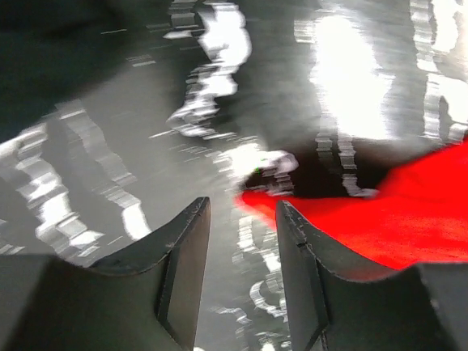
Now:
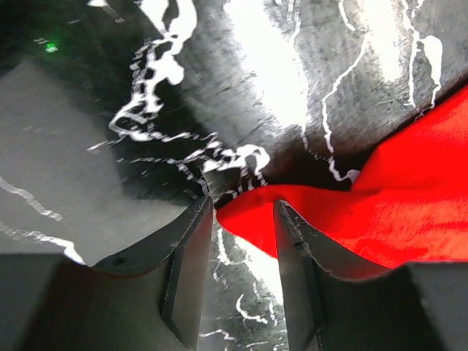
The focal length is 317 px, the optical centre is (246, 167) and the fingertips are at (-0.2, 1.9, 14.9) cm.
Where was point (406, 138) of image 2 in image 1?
[424, 164]
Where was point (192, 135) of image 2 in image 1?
[229, 136]
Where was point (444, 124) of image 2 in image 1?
out of view
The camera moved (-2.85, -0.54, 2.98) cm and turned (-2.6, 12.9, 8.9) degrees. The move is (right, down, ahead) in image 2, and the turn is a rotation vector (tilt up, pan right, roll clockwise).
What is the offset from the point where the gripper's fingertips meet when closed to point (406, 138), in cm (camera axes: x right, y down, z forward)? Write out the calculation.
In image 1: (424, 164)
Lens distortion: small
Without the rotation = (424, 164) rotated by (2.6, -12.9, -8.9) degrees = (337, 131)
Shift in x = 337 - 406 = -69 px
Pixels from centre = 337 - 246 = 91 px
Depth = (focal length · move right - pixels from centre · move ahead) / shift = (317 · (-2.85) - 91 · 2.98) / (-69) = (-903.45 - 271.18) / (-69) = -1174.63 / (-69) = 17.0 cm
Right of the camera = (x - centre x) · depth / focal length = (406 - 246) · 17.0 / 317 = 8.6 cm
Down from the camera = (y - centre y) · depth / focal length = (138 - 167) · 17.0 / 317 = -1.6 cm
From the fingertips = (right, down, depth) - fingertips = (8.6, -1.6, 17.0) - (-0.2, 1.9, 14.9) = (8.8, -3.5, 2.1) cm
Would the fingertips close on that exact spot? no
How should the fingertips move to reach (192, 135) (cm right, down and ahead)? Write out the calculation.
In image 1: (229, 136)
Lens distortion: small
Without the rotation = (229, 136) rotated by (2.6, -12.9, -8.9) degrees = (149, 129)
Shift in x = 149 - 192 = -43 px
Pixels from centre = 149 - 246 = -97 px
Depth = (focal length · move right - pixels from centre · move ahead) / shift = (317 · (-2.85) - (-97) · 2.98) / (-43) = (-903.45 - (-289.06)) / (-43) = -614.39 / (-43) = 14.3 cm
Right of the camera = (x - centre x) · depth / focal length = (192 - 246) · 14.3 / 317 = -2.4 cm
Down from the camera = (y - centre y) · depth / focal length = (135 - 167) · 14.3 / 317 = -1.4 cm
From the fingertips = (right, down, depth) - fingertips = (-2.4, -1.4, 14.3) - (-0.2, 1.9, 14.9) = (-2.2, -3.3, -0.6) cm
Would the fingertips close on that exact spot? no
